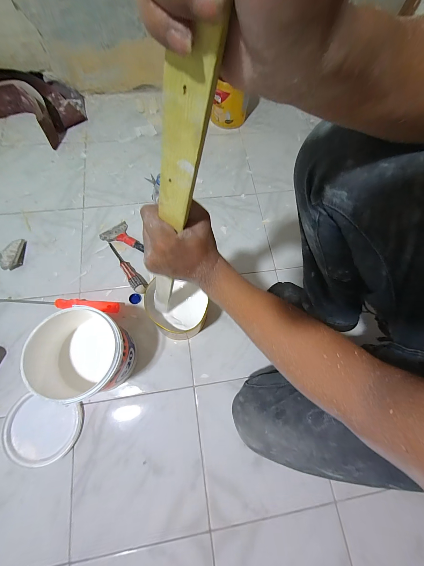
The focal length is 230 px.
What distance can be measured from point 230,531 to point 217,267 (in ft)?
2.05

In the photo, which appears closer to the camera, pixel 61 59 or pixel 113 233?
pixel 113 233

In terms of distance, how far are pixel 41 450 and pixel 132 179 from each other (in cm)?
83.3

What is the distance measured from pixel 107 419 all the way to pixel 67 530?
0.747ft

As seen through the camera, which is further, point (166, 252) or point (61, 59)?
point (61, 59)

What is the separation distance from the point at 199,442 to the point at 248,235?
2.005 ft

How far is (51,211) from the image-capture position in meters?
0.79

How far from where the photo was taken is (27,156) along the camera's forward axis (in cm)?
86.1

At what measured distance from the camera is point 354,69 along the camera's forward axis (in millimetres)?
138

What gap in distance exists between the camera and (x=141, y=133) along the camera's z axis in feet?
3.07

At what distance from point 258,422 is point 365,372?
0.28 metres

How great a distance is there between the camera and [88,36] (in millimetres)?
825

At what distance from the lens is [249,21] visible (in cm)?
10.1

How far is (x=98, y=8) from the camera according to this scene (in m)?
0.77

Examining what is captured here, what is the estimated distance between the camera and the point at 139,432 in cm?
58.4

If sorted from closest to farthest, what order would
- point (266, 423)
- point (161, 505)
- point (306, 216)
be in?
point (306, 216) < point (266, 423) < point (161, 505)

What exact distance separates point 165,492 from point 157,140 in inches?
44.36

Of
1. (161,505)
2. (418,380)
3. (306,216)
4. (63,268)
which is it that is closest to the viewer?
(418,380)

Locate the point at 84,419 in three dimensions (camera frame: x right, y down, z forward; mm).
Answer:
(-320, 342, 585)

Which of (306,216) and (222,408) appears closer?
(306,216)

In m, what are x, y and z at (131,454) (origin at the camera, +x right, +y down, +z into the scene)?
(-0.196, 0.416, 0.567)

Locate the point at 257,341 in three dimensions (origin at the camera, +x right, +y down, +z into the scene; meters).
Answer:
(0.058, 0.075, 0.297)

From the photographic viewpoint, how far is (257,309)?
0.951 feet
